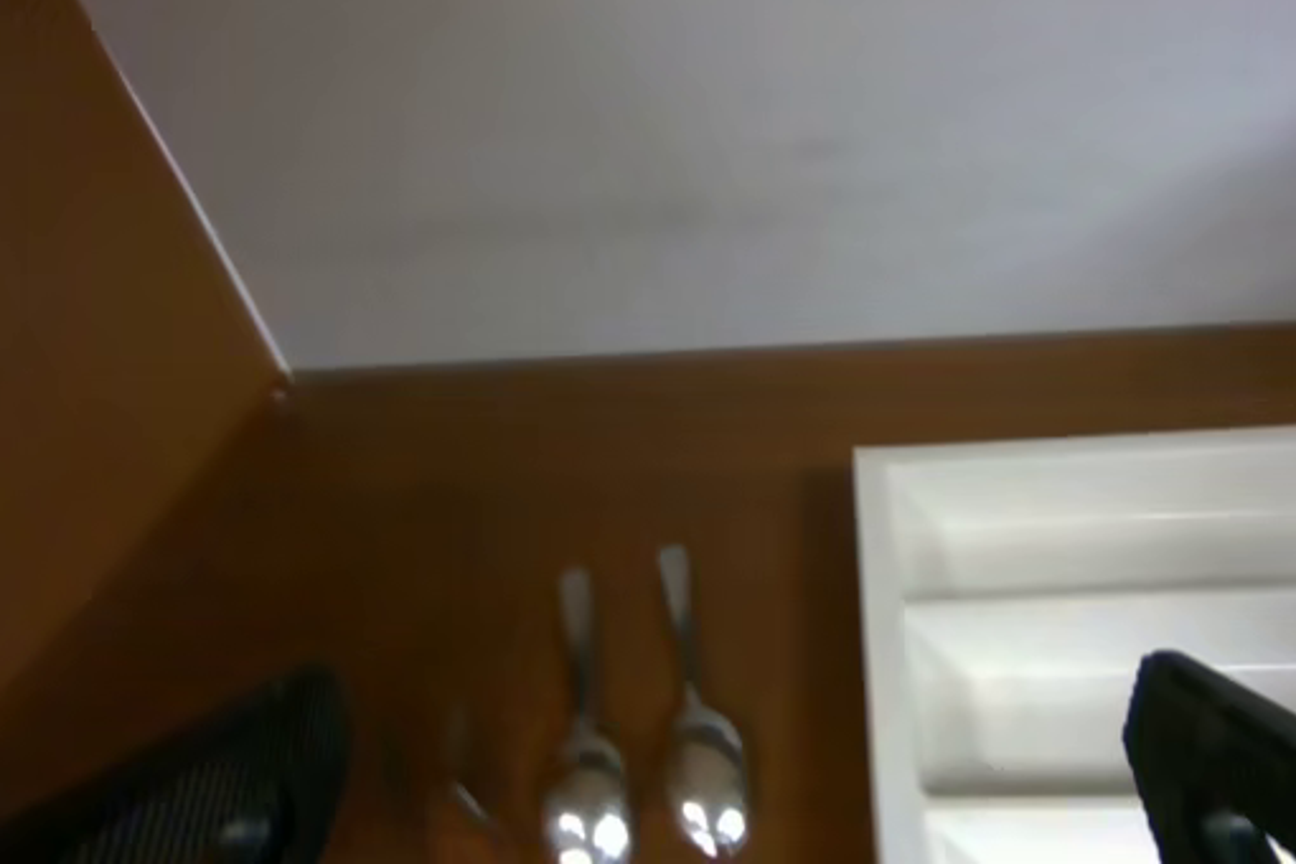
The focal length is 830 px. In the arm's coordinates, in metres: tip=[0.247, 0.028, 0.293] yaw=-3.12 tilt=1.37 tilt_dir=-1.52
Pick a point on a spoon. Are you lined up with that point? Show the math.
Spoon: at (710, 761)
Spot straight below the gripper: below the picture
Offset right in the picture ≈ -0.055 m
Offset up in the picture ≈ 0.156 m
Picture right, in the arm's axes = (cos(yaw), sin(yaw)) = (cos(-3.12), sin(-3.12)) = (-1.000, -0.022)
Picture up, in the arm's axes = (-sin(yaw), cos(yaw)) = (0.022, -1.000)
Move = offset right × picture right + offset up × picture up = -0.055 × (-1.000, -0.022) + 0.156 × (0.022, -1.000) = (0.058, -0.155) m
Target = tip + move = (0.247, 0.028) + (0.058, -0.155) = (0.305, -0.127) m
Distance to move = √(0.058² + (-0.155)²) = 0.165 m
Lined up (within 0.02 m)? 0.165 ≥ 0.02, so no
